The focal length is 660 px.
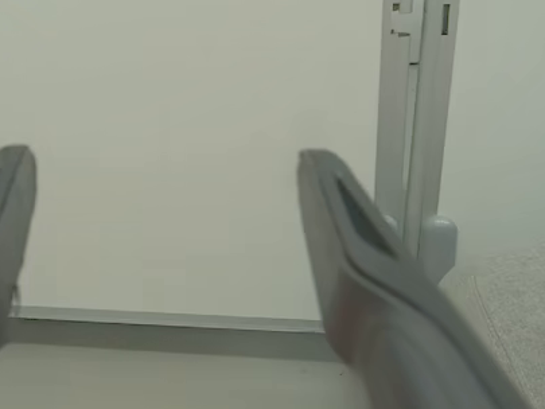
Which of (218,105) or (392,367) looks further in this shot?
(218,105)

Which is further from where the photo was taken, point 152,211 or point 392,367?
point 152,211

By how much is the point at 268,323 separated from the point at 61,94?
0.416 meters

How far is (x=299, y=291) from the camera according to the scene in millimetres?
918

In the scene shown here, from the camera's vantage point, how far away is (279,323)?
3.081ft

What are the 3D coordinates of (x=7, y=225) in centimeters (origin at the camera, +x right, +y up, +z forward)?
(-3.8, -0.3, 9.1)

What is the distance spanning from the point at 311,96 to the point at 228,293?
0.972 ft

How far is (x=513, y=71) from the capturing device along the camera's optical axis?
798 mm

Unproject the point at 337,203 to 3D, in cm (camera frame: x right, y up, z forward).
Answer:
(0.9, 0.0, 10.3)

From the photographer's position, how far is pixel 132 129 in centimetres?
82.3

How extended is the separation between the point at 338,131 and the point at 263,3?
18.1cm

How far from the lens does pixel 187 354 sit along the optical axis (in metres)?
0.981

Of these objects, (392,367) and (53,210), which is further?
(53,210)

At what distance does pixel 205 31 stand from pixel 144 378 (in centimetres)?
48.2

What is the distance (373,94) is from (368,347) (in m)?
0.743

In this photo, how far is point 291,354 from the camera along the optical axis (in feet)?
3.221

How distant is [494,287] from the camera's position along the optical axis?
553 mm

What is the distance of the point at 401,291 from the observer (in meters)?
0.089

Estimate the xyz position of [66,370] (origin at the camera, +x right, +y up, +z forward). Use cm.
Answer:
(-29.1, -23.7, 93.6)

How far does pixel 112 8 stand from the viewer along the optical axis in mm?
758

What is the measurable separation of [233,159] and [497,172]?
31.1 centimetres
